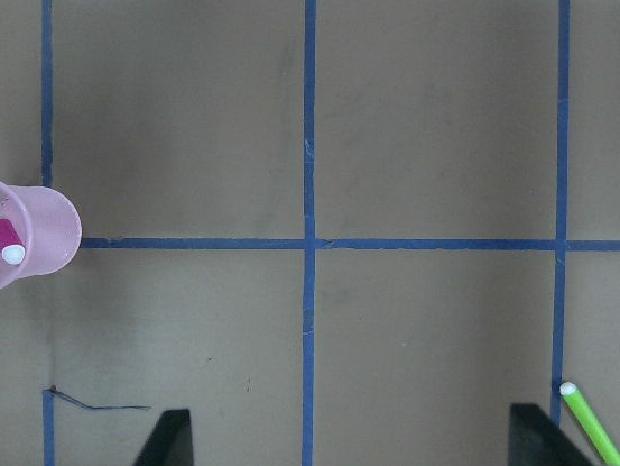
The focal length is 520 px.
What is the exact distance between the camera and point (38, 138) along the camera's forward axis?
48.4 centimetres

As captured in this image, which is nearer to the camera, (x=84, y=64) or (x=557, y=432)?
(x=557, y=432)

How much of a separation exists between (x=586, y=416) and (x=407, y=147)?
0.304m

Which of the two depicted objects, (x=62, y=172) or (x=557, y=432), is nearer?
(x=557, y=432)

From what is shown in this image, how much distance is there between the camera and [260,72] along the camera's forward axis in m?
0.485

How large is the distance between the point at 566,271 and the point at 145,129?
420 mm

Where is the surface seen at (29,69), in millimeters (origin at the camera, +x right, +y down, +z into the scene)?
(-260, -152, 481)

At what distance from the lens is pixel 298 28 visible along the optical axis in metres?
0.484

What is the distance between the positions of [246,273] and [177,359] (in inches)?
4.12

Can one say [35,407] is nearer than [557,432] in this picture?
No

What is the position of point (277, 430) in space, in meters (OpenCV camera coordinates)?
(-0.031, 0.189, 0.499)

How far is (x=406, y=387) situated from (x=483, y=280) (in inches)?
4.98

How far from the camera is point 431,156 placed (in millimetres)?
491

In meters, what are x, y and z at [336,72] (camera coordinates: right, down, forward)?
(0.025, -0.150, 0.486)

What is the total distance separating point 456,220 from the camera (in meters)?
0.494

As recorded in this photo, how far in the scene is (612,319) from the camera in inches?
19.69

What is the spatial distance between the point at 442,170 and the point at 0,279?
1.287ft

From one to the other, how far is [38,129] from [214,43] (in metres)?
0.182

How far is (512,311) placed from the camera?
49.8 cm

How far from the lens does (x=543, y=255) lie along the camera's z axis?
49.6 cm

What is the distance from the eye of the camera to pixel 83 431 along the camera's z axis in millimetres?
496
